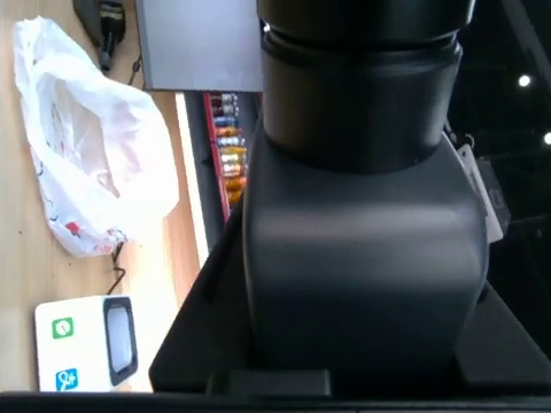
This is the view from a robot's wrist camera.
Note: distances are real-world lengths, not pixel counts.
Input: How much is the distance from the point at (8, 218) to the point at (38, 49)?
Output: 18.8 cm
Input: Farther one, the point at (145, 266) or the point at (290, 93)?
Output: the point at (145, 266)
Input: distance camera the point at (139, 340)
Output: 76.0 cm
Input: which one closer to camera, the point at (123, 369) or the point at (8, 218)?
Output: the point at (8, 218)
Input: Estimate how far from the lens the point at (38, 49) is.
Output: 42.1 cm
Input: What distance is the point at (2, 36) from the camera at?
Output: 38.9 cm
